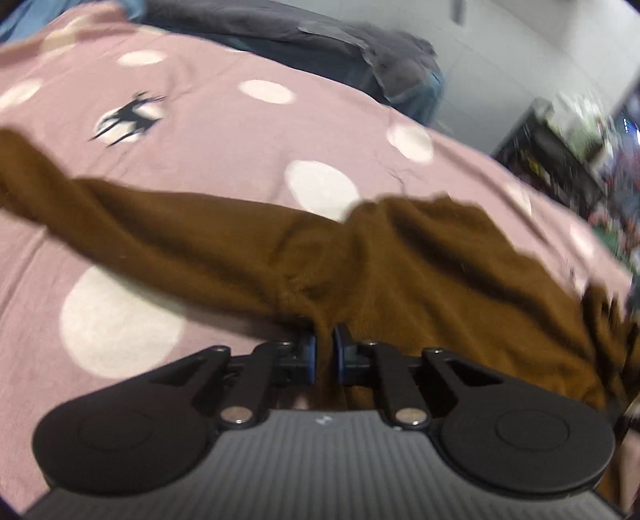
- the point at (573, 201) distance from viewpoint: 68.9 cm
- estimated depth of the point at (160, 148): 19.9 cm
- line length the point at (160, 148) to the point at (221, 242): 12.0 cm
- the point at (138, 271) distance from lens: 13.2 cm
